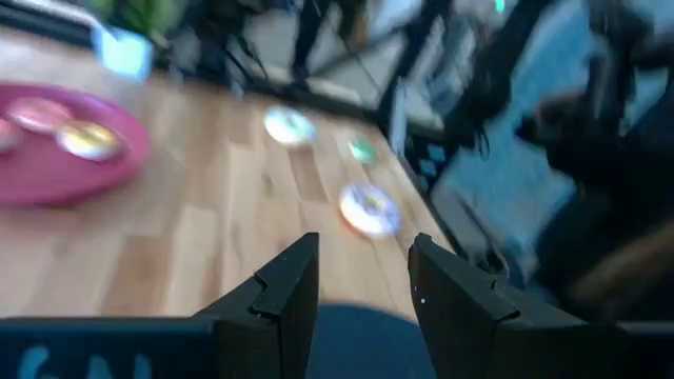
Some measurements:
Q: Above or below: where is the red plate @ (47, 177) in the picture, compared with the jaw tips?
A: In the picture, the red plate @ (47, 177) is above the jaw tips.
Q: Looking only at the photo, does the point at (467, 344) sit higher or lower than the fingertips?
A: In the photo, the point at (467, 344) appears lower than the fingertips.
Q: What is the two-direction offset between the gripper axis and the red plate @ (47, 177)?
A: Shift 28.7 cm left and 4.0 cm down.
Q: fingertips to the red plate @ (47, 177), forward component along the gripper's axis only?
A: About 20.7 cm.
